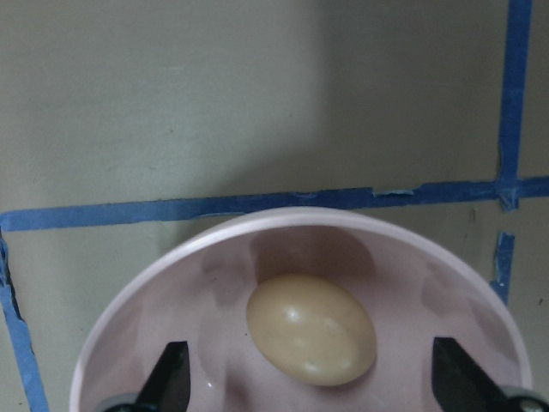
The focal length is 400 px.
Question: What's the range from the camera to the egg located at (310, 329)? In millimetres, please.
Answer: 158 mm or so.

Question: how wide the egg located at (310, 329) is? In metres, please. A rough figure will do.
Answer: I'd say 0.06 m.

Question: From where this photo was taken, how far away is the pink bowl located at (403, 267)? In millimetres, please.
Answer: The pink bowl located at (403, 267) sits about 170 mm away.

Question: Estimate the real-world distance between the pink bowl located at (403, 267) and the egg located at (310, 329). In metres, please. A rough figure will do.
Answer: About 0.05 m apart.

